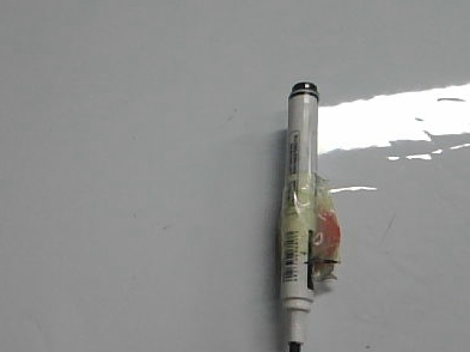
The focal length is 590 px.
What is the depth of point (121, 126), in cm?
32.8
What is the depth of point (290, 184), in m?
0.28
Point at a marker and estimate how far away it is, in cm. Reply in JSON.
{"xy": [298, 199], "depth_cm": 27.6}
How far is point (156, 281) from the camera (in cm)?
29.3
